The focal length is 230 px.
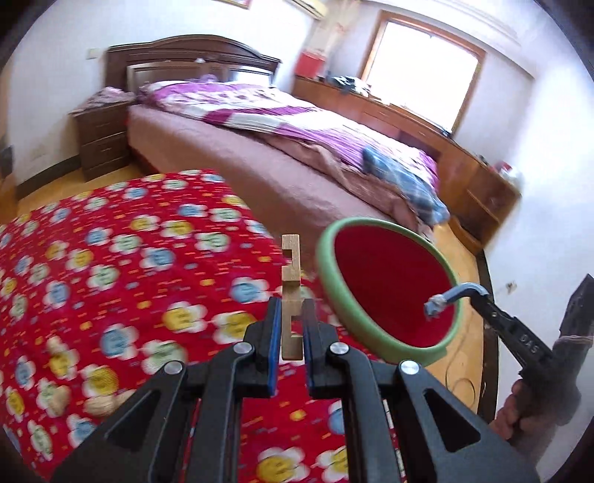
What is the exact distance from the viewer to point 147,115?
3.326ft

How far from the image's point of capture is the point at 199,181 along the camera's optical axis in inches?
14.51

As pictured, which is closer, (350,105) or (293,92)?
(350,105)

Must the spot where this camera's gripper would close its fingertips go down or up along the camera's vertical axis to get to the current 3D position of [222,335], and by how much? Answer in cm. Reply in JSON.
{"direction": "down", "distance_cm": 4.7}

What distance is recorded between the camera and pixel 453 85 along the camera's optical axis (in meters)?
1.93

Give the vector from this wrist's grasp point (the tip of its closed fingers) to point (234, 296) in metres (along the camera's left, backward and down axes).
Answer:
(0.061, -0.093, 0.017)

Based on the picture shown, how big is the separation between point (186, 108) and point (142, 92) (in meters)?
0.57

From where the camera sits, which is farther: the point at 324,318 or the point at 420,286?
the point at 420,286

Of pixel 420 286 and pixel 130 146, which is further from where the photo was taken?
pixel 130 146

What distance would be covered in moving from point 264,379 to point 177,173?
1.356ft

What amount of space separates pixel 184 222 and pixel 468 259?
2234 mm

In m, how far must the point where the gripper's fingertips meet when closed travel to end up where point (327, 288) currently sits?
0.12

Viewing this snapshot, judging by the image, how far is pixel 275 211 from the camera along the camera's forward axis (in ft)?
2.35

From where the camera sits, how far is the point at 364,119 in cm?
255.7

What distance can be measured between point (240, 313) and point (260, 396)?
153 mm

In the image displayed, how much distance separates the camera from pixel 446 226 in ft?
6.54

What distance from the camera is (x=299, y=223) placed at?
67.6cm

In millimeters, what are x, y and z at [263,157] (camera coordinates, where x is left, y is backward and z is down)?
(112, -788, -321)

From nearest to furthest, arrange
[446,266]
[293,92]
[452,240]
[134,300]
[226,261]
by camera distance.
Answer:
[134,300] → [226,261] → [446,266] → [452,240] → [293,92]

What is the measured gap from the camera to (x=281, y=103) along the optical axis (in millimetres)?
1658

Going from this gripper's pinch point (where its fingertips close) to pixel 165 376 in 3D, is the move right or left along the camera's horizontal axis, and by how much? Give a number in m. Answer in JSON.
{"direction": "left", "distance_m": 0.042}

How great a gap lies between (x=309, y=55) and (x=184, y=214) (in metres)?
3.45

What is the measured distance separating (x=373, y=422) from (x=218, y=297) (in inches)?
7.86

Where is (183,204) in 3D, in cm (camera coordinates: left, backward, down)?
(16.9, -31.4, -6.3)

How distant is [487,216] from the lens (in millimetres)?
1743

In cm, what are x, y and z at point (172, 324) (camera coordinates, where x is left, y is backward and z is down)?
(11.4, -18.2, 7.3)

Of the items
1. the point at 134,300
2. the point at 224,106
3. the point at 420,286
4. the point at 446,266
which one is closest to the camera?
the point at 134,300
